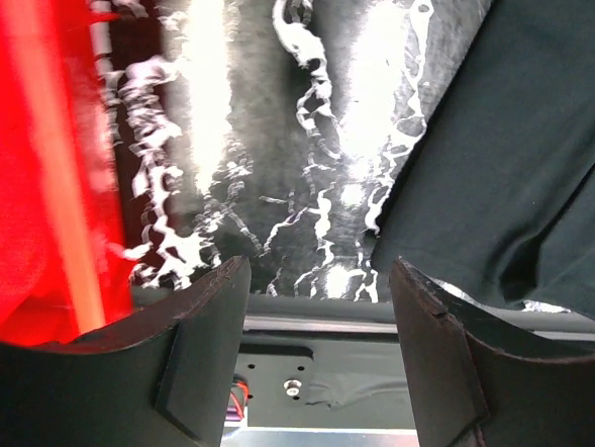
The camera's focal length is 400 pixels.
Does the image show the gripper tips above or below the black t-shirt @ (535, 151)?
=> below
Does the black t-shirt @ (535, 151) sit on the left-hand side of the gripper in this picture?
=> no
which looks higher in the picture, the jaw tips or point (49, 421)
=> the jaw tips
